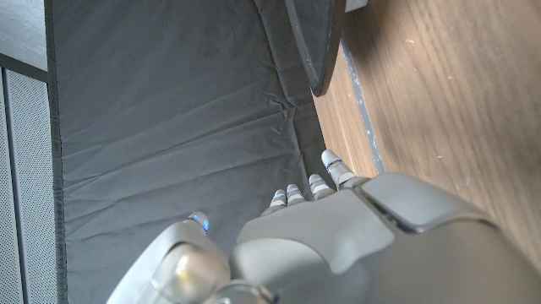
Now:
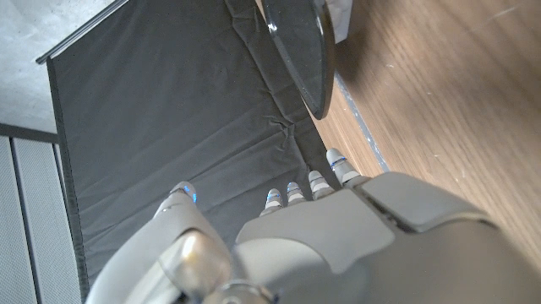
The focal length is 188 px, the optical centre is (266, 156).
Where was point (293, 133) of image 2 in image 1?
[293, 117]
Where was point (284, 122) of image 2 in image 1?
[285, 104]
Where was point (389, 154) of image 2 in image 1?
[387, 150]
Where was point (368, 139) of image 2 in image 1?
[368, 132]
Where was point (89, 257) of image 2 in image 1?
[67, 203]
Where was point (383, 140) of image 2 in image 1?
[383, 134]
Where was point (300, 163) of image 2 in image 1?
[294, 149]
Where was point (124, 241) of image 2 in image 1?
[104, 194]
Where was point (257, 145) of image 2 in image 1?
[253, 122]
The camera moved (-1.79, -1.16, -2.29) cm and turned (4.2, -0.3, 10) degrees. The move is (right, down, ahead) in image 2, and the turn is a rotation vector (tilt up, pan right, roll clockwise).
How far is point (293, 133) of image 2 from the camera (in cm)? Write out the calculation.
Same point in image 1: (293, 117)
Lens distortion: small
Without the rotation = (293, 117) rotated by (-4.2, 0.3, -10) degrees = (288, 127)
Parallax in y = 127 - 133 = -6 px, too small to triangulate
Depth ≈ 54.4 cm
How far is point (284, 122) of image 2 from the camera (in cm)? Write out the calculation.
Same point in image 1: (285, 104)
Lens distortion: small
Without the rotation = (285, 104) rotated by (-4.2, 0.3, -10) degrees = (278, 116)
Parallax in x = 278 - 284 = -6 px, too small to triangulate
Depth ≈ 55.4 cm
